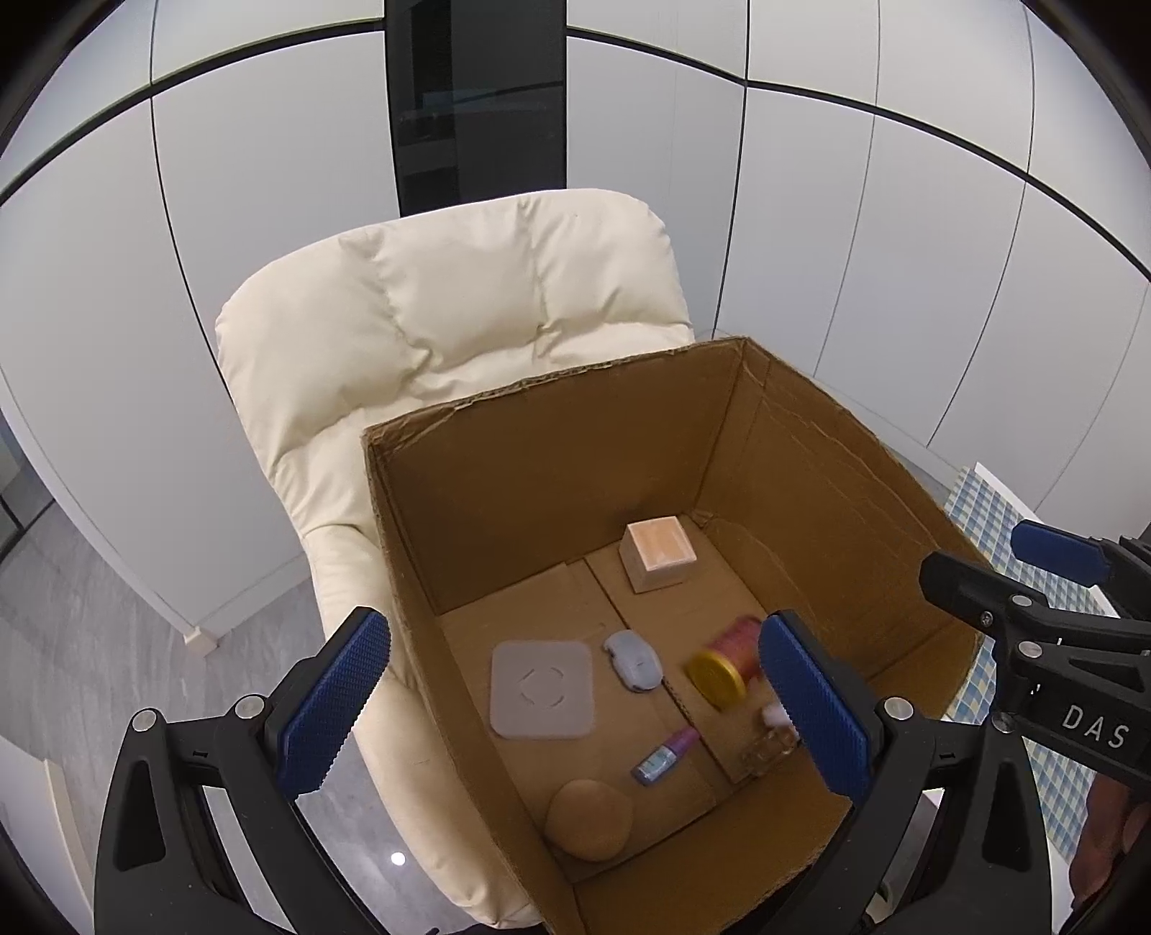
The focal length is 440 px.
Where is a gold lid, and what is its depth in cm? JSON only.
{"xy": [724, 666], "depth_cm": 30.0}
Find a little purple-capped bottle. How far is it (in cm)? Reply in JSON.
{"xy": [664, 756], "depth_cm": 27.8}
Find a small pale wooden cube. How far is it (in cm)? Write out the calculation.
Position in the image: (659, 552)
Opposite edges: (622, 563), (691, 543)
Span in pixels = √((691 − 622)² + (563 − 543)²) = 72 px
Actual span ≈ 6.5 cm
Distance = focal length × actual span / span in pixels = 440 × 6.5 / 72 = 39.7 cm
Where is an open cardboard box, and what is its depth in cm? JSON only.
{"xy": [813, 461], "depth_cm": 30.4}
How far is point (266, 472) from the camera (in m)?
0.312
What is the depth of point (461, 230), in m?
0.384
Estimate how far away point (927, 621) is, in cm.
22.6
